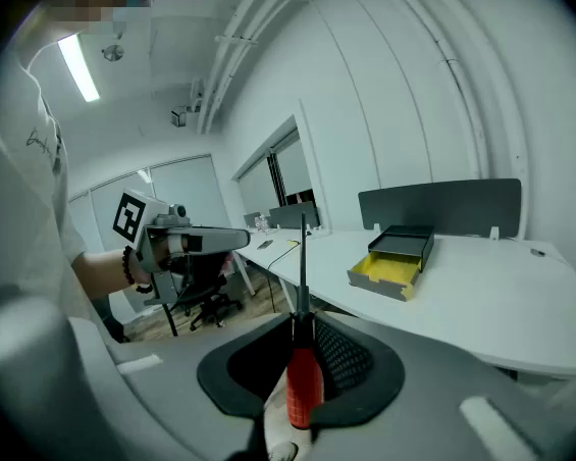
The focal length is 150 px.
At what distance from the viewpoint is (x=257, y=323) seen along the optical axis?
92 millimetres

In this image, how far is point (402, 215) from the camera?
0.66 meters

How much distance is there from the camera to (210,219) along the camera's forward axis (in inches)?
111.26

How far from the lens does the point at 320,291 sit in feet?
1.59

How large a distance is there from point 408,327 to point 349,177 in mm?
955

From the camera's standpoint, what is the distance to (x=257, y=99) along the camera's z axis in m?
1.55

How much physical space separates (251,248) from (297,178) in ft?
3.08

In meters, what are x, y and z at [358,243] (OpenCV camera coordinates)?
(0.371, 0.066, 0.760)

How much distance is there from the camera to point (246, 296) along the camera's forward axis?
1969 mm

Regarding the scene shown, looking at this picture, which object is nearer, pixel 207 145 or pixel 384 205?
pixel 384 205

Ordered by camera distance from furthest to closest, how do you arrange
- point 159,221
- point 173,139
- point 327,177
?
1. point 173,139
2. point 327,177
3. point 159,221

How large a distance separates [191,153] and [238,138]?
111.0 centimetres

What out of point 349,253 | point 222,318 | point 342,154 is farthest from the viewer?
point 222,318

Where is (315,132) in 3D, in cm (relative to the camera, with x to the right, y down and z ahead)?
(20.1, -77.0, 108.0)

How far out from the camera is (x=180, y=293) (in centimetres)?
19.7

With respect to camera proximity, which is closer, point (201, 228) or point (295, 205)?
point (201, 228)

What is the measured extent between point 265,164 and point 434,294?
2196 millimetres

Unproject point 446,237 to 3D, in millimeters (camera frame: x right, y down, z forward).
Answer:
(716, 22, 497)

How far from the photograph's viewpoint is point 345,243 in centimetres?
81.3

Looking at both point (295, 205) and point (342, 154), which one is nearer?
point (342, 154)

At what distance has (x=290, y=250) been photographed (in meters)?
0.97

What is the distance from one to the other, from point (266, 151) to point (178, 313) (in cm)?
264.2

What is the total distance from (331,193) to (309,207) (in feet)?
0.72
